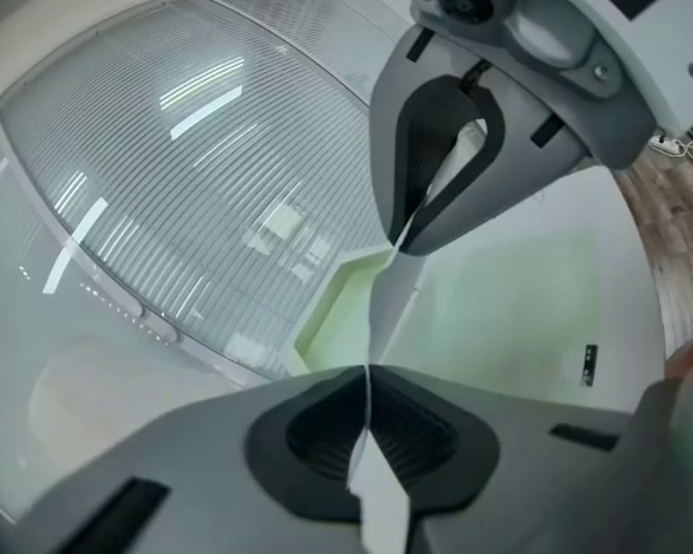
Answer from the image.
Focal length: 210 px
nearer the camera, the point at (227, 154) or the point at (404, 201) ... point at (404, 201)
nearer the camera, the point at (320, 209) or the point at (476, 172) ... point at (476, 172)
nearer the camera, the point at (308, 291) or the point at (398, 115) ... point at (398, 115)
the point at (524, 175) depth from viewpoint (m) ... 0.06
